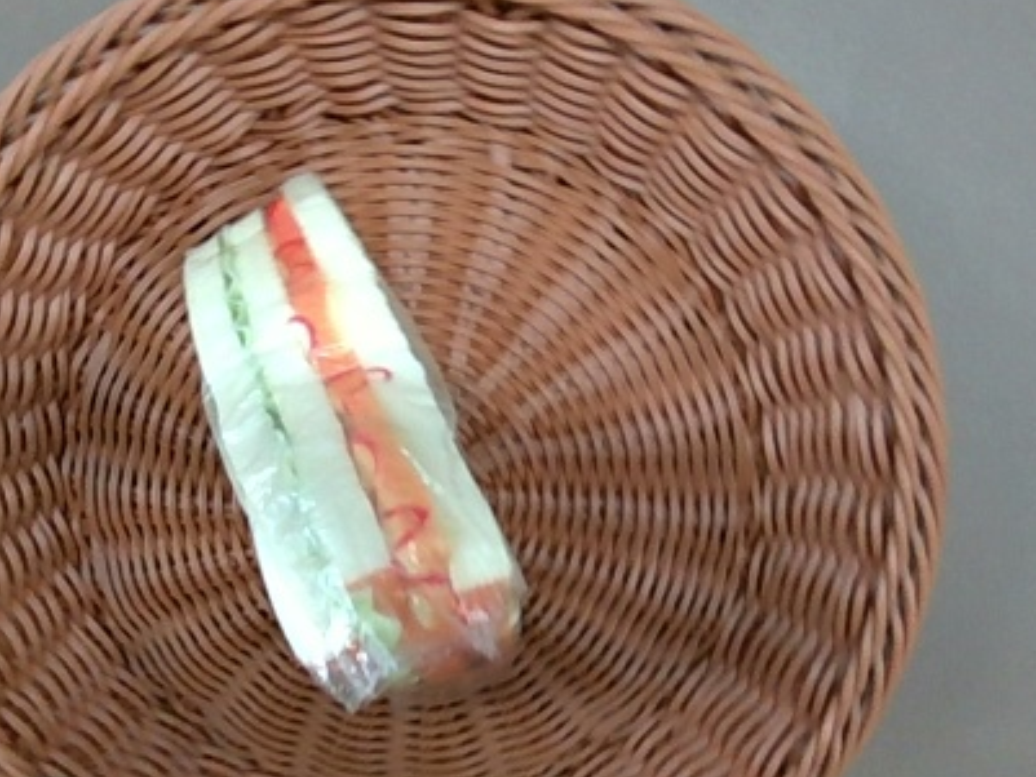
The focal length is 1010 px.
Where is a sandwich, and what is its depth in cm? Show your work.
Location: (344, 450)
Opposite edges: (234, 491), (447, 402)
Apparent span = √((447 - 234)² + (491 - 402)²) = 231 px
Real span ≈ 5.2 cm
Distance = focal length · real span / apparent span = 1010 · 5.2 / 231 = 22.7 cm
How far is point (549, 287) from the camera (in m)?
0.30
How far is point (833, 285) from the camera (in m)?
0.27
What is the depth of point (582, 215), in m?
0.30
